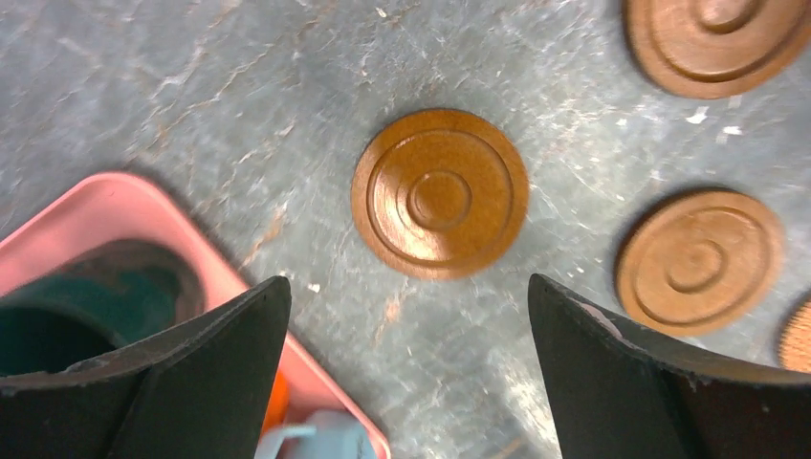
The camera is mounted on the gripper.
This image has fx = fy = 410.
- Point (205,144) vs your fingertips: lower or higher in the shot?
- higher
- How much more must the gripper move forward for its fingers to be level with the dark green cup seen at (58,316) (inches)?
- 0.7 in
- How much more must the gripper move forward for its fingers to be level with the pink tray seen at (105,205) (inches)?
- 3.8 in
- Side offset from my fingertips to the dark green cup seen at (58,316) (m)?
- left 0.177 m
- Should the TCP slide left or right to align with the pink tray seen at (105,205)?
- left
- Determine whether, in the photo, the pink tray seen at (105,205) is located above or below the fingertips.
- above
